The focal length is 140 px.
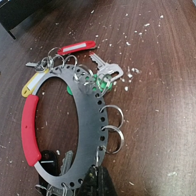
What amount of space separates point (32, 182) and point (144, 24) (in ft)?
0.765

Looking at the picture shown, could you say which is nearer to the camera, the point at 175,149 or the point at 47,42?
the point at 175,149

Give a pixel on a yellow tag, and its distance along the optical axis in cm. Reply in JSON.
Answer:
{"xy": [33, 83], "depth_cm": 16.3}

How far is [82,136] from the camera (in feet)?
0.377

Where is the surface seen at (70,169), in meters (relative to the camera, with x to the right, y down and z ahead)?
(-0.024, 0.061, 0.105)

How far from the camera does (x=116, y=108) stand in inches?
4.81

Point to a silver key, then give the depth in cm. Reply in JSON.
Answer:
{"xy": [106, 69], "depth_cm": 14.1}

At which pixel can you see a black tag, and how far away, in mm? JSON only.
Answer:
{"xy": [50, 161], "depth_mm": 114}

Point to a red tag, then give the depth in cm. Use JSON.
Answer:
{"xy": [76, 47], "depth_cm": 16.1}

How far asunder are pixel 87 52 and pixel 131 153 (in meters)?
0.125

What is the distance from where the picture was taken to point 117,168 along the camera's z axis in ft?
0.328

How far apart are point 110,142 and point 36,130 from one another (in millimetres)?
81

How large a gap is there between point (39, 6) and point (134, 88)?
9.43 inches

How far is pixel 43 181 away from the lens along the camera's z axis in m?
0.106

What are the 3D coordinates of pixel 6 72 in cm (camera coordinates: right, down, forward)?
(-16.1, -4.7, 20.4)

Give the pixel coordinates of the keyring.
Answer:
(89, 122)

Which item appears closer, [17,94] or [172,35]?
[172,35]

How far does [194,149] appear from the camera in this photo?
0.088 m

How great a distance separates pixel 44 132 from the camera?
0.431 ft

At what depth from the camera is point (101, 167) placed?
0.088 m

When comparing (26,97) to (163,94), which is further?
(26,97)

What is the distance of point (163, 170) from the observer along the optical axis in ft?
0.292
